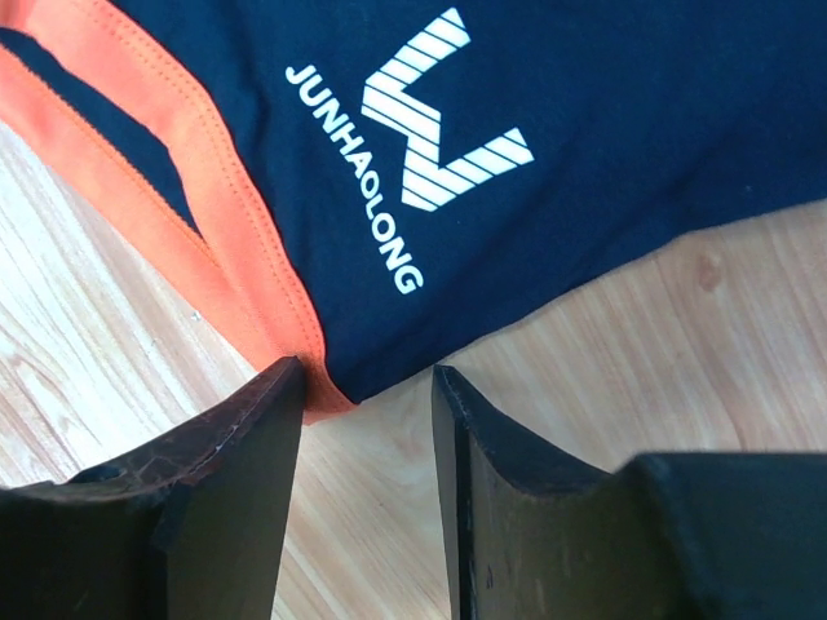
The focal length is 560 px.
How far is the underwear at [379, 167] in front of your fingers, counting only the direction they point? 2.8 cm forward.
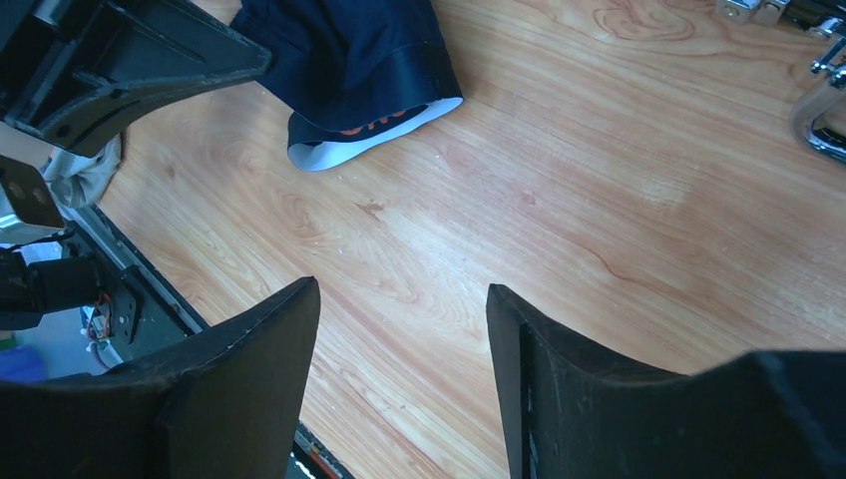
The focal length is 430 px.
How far is the underwear at [359, 74] in front of your fingers, counting only the direction they point? 15.2 cm forward.
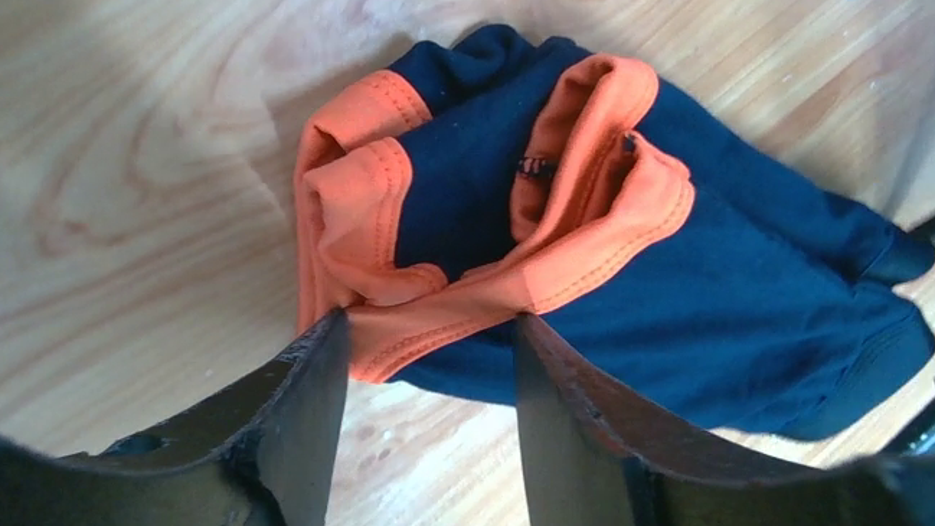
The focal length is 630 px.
How far is the underwear at [523, 180] in front of your fingers, counting only the direction they point? 1.9 cm forward.
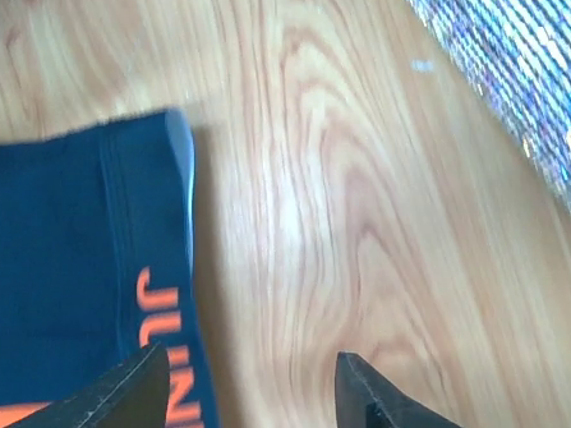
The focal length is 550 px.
How far is the underwear at [23, 252] in front of your fingers, counting only the direction they point? 7.2 cm forward.
